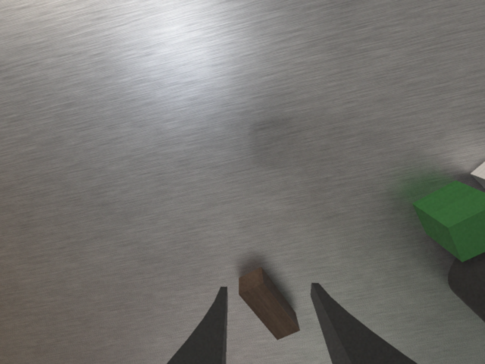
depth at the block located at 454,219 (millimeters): 162
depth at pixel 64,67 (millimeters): 151
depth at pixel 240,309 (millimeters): 235
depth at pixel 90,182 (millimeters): 181
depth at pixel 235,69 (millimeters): 154
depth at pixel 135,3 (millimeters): 139
